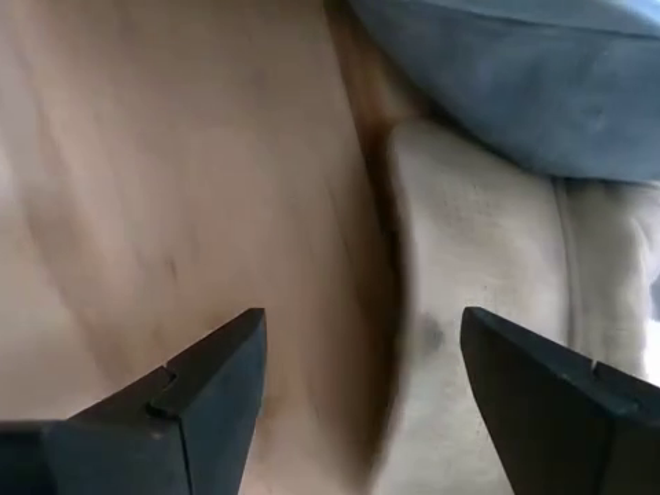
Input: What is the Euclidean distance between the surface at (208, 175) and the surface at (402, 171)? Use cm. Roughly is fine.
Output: 6
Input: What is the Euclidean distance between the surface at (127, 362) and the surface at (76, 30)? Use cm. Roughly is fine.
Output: 8
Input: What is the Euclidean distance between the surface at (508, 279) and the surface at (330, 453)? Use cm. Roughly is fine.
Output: 8
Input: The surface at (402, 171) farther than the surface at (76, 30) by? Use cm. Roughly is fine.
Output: 3
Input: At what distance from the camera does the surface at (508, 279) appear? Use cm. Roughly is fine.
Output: 14
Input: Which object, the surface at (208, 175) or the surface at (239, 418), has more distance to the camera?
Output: surface at (208, 175)
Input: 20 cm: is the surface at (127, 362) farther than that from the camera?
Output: no
